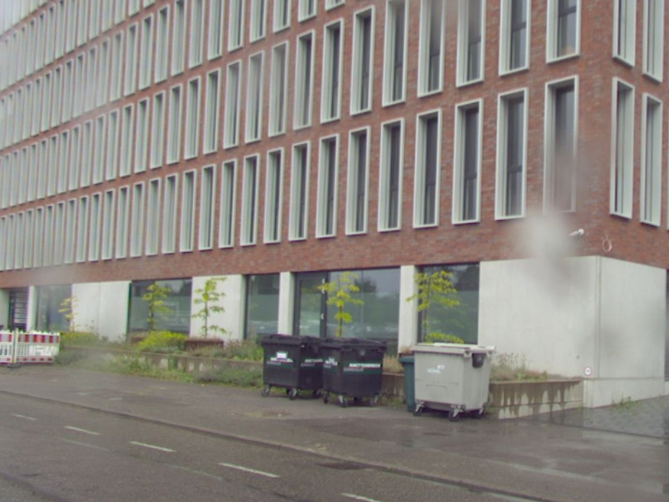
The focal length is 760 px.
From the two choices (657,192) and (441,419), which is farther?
(657,192)

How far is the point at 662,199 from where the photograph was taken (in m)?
17.3

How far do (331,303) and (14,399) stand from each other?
8926 mm

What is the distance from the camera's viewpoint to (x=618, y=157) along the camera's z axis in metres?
16.4

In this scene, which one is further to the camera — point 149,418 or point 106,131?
point 106,131

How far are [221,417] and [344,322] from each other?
5381 millimetres

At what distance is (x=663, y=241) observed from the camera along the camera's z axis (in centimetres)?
1737

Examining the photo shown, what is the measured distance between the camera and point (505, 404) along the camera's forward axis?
13.6 m

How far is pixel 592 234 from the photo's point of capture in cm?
1572

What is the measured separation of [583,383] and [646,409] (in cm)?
207

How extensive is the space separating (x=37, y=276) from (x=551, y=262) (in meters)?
31.0

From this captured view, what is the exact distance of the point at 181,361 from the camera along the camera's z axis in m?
23.6

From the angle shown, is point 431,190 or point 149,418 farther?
point 431,190

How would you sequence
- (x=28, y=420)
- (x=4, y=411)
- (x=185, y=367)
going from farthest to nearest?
(x=185, y=367)
(x=4, y=411)
(x=28, y=420)

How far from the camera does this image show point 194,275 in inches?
1118

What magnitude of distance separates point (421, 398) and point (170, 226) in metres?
18.8

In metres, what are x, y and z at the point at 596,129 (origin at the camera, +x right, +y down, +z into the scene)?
(5.61, -2.53, 15.89)

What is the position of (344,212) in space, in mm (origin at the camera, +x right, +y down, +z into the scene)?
(320, -1074, 22147)

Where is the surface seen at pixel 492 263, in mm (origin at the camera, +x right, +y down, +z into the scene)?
(3750, 280, 17724)

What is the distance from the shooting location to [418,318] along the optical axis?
19.6 metres

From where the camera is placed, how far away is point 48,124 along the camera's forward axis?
4137 centimetres

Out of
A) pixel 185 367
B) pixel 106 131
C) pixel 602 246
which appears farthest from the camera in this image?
pixel 106 131

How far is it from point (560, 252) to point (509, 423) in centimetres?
441
